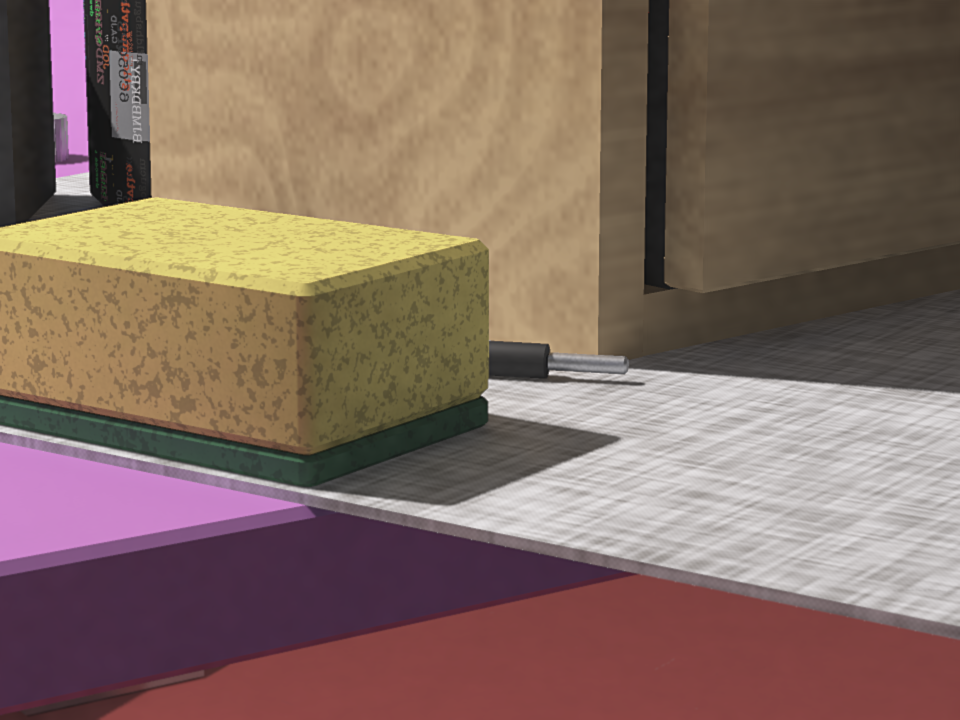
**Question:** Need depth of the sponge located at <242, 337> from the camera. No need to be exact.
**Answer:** 473 mm.

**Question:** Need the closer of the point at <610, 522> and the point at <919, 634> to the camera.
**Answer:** The point at <610, 522>.

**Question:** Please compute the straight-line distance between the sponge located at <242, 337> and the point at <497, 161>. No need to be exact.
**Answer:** 128 mm.

